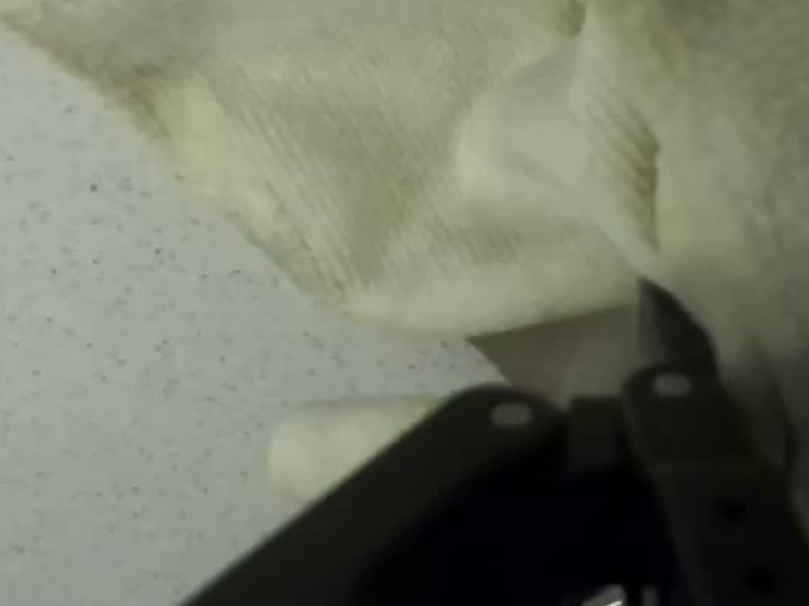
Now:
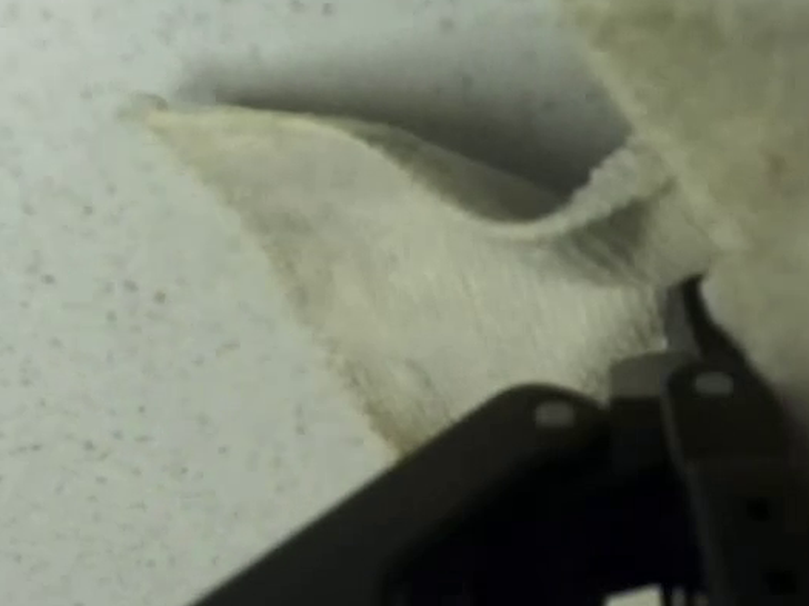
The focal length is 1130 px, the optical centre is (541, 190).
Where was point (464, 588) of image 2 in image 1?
on the gripper
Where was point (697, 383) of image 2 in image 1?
on the gripper
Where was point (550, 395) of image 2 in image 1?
on the gripper
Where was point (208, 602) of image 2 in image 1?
on the gripper
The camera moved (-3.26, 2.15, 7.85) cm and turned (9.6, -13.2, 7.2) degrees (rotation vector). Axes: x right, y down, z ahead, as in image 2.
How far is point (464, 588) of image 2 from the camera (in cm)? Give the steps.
In image 1: it moves with the camera, so can't triangulate
Estimated depth ≈ 10.2 cm
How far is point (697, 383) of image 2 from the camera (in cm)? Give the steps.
In image 1: it moves with the camera, so can't triangulate
Estimated depth ≈ 12.8 cm
